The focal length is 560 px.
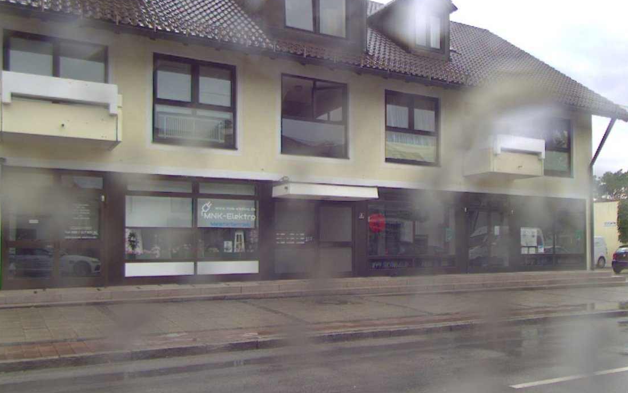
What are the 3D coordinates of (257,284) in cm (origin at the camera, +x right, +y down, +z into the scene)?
(-139, 207, 1377)

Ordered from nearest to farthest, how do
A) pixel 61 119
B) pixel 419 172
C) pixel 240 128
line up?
pixel 61 119 → pixel 240 128 → pixel 419 172

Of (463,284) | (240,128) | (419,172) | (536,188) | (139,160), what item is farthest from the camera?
(536,188)

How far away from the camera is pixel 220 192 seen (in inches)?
582

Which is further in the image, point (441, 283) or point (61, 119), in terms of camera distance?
point (441, 283)

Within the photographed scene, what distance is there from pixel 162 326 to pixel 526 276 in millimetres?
12878

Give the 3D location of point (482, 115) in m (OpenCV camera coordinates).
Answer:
(5.84, -2.69, 19.65)

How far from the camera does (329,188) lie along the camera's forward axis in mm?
15100

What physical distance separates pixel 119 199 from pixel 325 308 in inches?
229

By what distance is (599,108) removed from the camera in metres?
21.2

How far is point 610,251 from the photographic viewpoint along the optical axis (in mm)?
28805

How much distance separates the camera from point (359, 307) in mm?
11712

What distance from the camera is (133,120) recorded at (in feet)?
45.4

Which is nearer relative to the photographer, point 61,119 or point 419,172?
point 61,119

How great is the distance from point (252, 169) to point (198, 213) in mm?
1862

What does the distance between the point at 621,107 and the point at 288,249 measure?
48.8 feet

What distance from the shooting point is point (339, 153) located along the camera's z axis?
1657cm

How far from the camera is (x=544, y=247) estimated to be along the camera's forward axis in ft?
76.0

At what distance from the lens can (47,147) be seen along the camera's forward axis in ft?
42.2

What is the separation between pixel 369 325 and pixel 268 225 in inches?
261

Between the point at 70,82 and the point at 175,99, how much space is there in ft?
9.59

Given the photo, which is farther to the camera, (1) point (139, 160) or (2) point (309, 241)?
(2) point (309, 241)

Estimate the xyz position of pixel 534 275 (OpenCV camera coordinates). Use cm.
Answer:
(716, 246, 1808)
